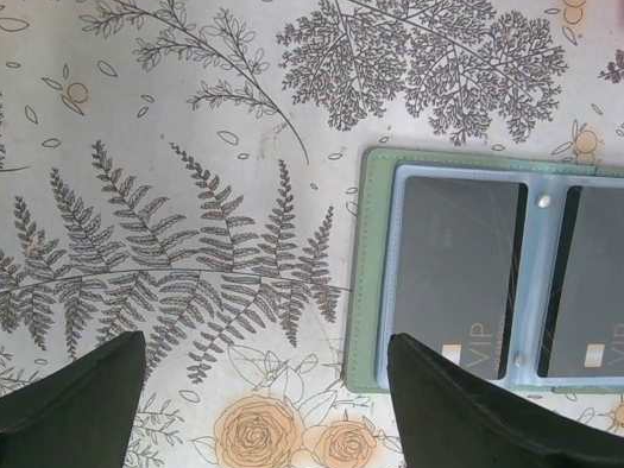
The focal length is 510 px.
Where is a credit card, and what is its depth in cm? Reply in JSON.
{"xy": [462, 215], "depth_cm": 20.9}
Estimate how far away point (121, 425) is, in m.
0.128
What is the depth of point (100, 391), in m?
0.113
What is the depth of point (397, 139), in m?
0.209
